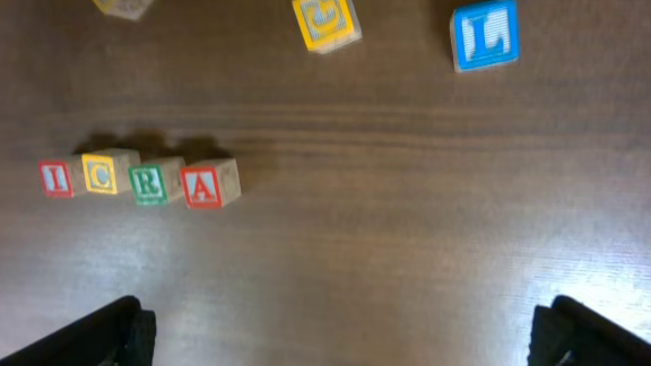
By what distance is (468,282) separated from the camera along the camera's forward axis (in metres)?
0.265

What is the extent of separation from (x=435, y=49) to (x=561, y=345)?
196 millimetres

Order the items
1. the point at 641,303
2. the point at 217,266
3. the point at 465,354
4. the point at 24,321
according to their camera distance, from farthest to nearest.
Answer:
1. the point at 24,321
2. the point at 217,266
3. the point at 465,354
4. the point at 641,303

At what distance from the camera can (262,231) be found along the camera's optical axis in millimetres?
298

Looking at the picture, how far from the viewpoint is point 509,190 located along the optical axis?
242 mm

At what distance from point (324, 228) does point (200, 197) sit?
0.096 meters

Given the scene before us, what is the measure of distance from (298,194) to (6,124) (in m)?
0.292

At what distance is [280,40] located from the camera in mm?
256

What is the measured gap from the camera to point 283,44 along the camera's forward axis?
257 mm

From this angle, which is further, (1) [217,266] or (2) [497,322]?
(1) [217,266]

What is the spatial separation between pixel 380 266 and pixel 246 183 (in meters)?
0.122

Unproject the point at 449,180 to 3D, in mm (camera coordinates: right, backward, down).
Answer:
(84, -250, -2)

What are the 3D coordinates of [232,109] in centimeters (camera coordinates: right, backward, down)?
(-7.1, -27.8, -5.6)

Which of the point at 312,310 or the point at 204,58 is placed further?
the point at 312,310

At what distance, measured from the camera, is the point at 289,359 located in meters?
0.324

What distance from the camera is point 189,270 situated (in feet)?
1.075

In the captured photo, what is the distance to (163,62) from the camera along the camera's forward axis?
28.3cm

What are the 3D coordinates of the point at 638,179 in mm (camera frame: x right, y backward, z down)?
(190, -222, -2)

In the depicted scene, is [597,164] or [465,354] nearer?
[597,164]

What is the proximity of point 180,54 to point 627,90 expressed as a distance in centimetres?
29.7

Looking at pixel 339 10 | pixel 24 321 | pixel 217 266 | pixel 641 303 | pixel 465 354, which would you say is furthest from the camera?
pixel 24 321

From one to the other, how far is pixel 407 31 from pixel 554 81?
0.094 m

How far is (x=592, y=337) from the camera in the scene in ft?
0.235
